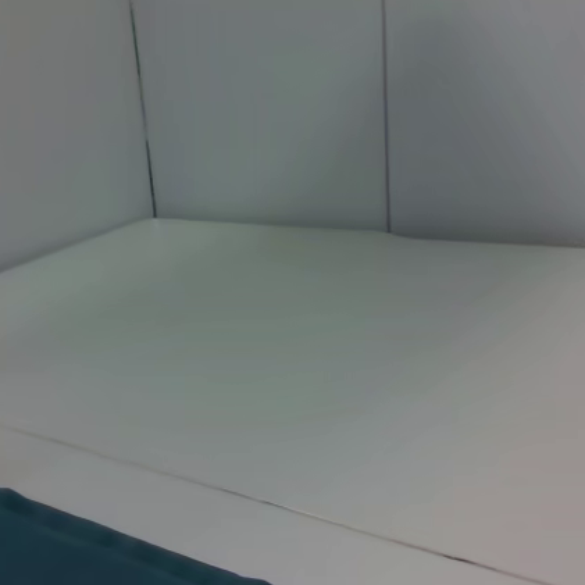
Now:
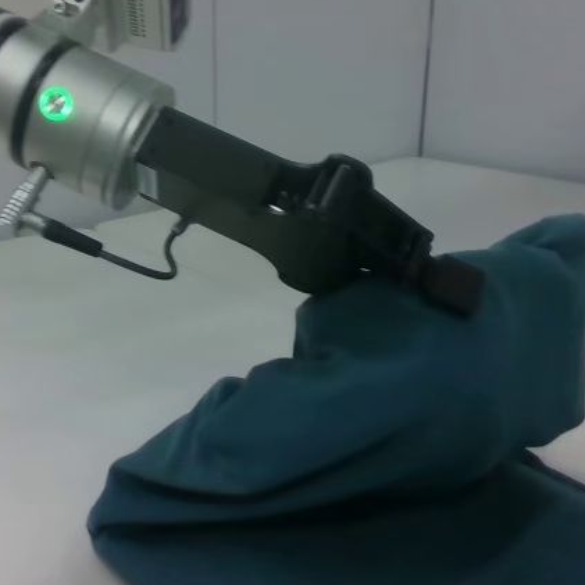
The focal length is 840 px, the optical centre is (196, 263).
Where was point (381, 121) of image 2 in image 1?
[109, 187]
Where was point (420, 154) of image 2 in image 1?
[154, 215]
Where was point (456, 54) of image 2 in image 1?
[171, 113]
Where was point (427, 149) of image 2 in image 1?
[160, 207]
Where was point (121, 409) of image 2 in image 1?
out of view
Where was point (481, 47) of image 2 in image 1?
[193, 104]
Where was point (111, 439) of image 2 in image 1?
out of view
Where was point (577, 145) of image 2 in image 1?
[296, 190]
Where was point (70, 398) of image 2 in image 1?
out of view
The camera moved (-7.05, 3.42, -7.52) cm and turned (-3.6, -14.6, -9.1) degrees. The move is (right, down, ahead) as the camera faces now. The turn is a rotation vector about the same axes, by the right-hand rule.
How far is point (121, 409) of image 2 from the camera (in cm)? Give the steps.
Match in image 1: out of view, so can't triangulate
Estimated depth ≈ 56.6 cm
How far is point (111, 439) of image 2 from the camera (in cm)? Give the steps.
Match in image 1: out of view, so can't triangulate
Estimated depth ≈ 52.8 cm
